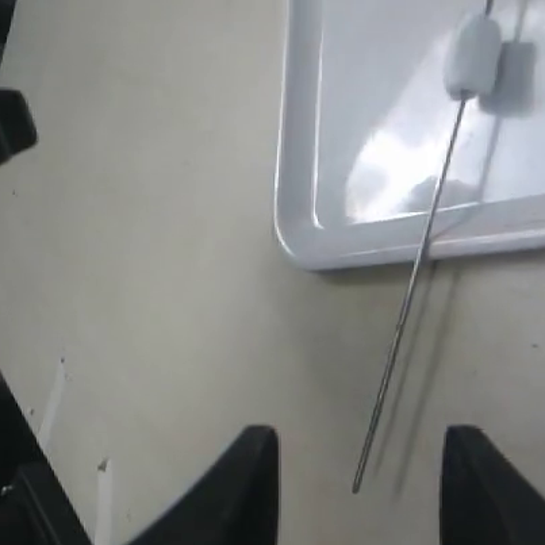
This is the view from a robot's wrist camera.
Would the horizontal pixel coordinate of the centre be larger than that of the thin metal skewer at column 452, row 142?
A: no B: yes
A
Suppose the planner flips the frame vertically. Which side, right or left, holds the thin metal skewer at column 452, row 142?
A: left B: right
B
